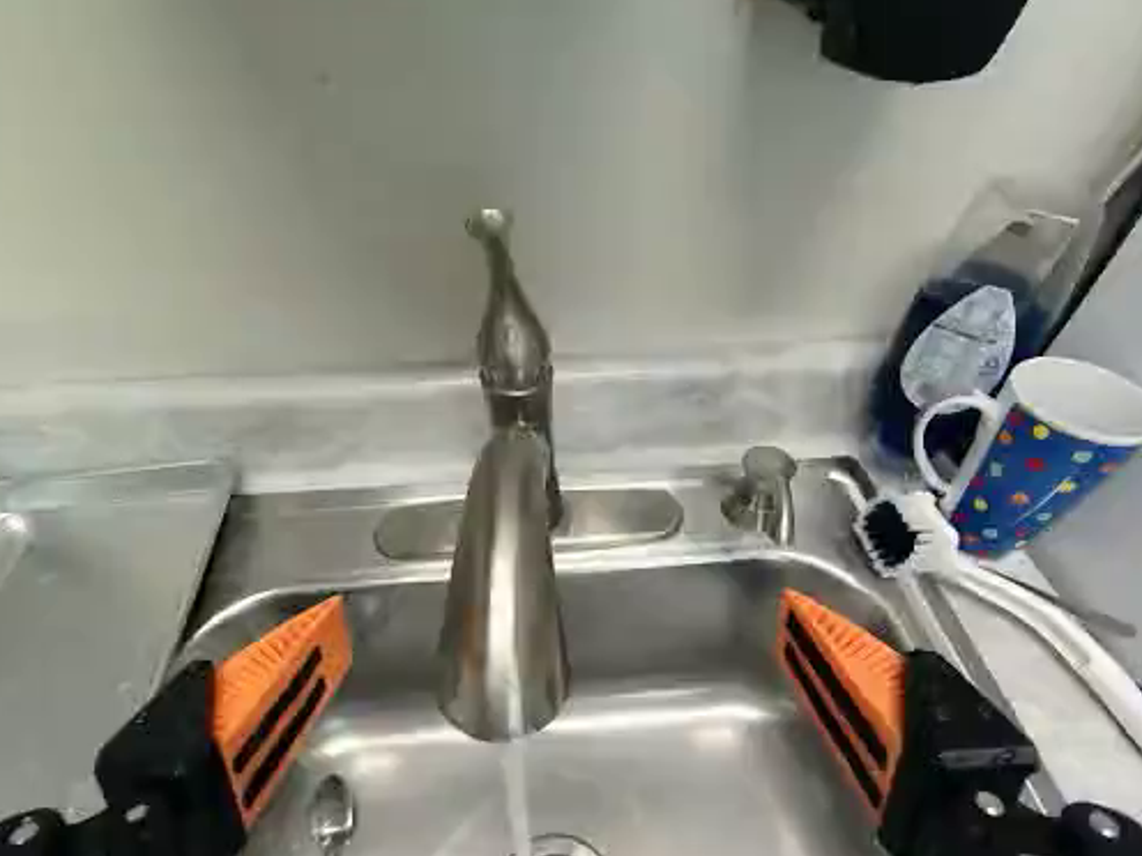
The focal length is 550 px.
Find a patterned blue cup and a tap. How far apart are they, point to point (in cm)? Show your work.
Patterned blue cup: pixel (1067, 422), depth ≈ 34.7 cm
Tap: pixel (503, 647), depth ≈ 19.5 cm
Offset in the image plane ≈ 35.9 cm
Depth offset = 34.7 - 19.5 = 15.2 cm
Straight-line distance = √(offset in the image plane² + depth offset²) = √(35.9² + 15.2²) = 39.0 cm
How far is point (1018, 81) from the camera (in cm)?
33.7
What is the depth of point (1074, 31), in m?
0.316
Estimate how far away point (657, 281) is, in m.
0.426
